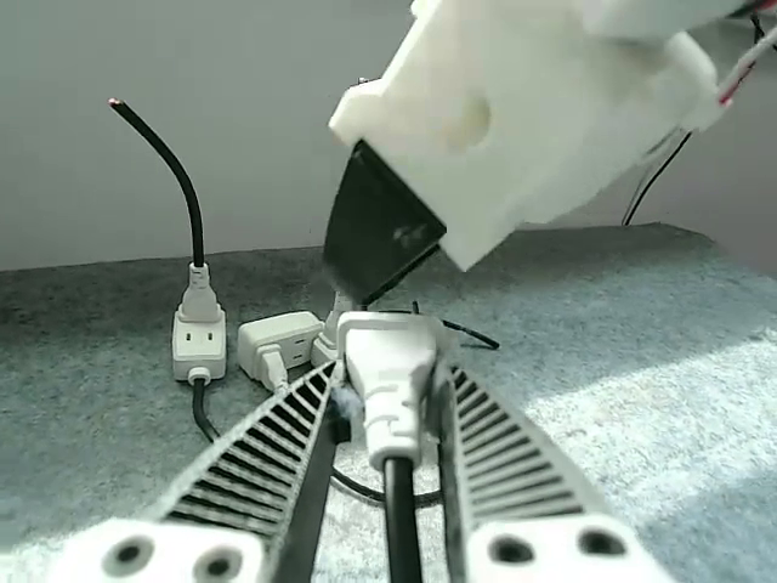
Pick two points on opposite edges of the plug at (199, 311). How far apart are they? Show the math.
True size ~ 5.6 cm
Edges: (199, 267), (199, 367)
Size in pixels = 367 - 267 = 100 px
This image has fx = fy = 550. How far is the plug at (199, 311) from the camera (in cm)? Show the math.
Distance from the camera = focal length * true size / size in pixels = 550 * 5.6 / 100 = 30.8 cm
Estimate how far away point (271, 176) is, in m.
0.43
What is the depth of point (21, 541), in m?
0.22
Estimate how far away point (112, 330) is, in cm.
34.1
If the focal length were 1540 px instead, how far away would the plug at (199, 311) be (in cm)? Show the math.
Distance from the camera = focal length * true size / size in pixels = 1540 * 5.6 / 100 = 86.2 cm
